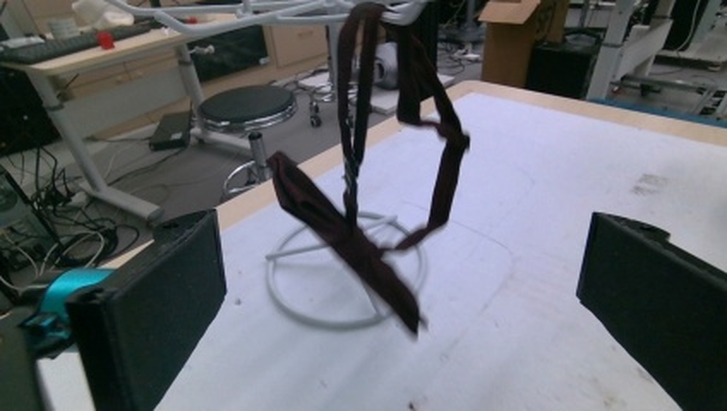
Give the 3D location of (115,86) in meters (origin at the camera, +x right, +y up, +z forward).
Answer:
(-1.013, 0.487, 1.509)

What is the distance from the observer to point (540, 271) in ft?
0.995

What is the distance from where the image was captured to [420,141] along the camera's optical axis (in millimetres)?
500

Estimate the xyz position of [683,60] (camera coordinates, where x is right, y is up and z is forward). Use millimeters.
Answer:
(2259, 1025, 2613)

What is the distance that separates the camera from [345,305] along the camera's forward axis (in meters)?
0.288

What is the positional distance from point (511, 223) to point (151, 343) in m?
0.342

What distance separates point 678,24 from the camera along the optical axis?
2.487 meters

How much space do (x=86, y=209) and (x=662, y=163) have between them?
1866 millimetres

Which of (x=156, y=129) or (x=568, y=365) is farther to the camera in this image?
(x=156, y=129)

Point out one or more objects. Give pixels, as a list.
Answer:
- bow tie (360, 249)

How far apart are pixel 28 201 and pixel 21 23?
3.515ft

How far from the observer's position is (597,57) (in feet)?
6.227

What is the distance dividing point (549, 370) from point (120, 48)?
53.17 inches

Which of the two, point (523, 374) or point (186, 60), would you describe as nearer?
point (523, 374)

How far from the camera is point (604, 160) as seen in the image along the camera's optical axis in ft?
1.430

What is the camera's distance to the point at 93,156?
1965 mm

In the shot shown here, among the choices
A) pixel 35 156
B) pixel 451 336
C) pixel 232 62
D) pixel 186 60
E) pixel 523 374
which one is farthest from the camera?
pixel 232 62

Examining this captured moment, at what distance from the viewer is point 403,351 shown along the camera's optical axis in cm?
25.3
